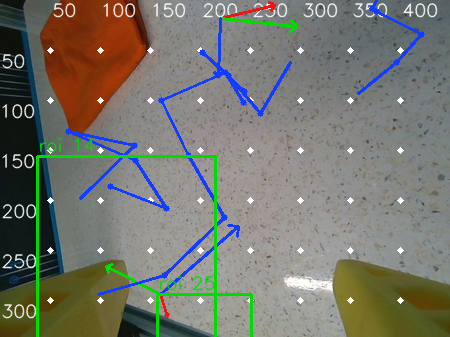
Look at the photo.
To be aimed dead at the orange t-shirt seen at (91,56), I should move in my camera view up.
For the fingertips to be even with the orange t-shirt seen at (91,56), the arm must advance 38.9 cm.
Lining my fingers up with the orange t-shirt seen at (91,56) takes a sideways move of 21.2 cm to the left.
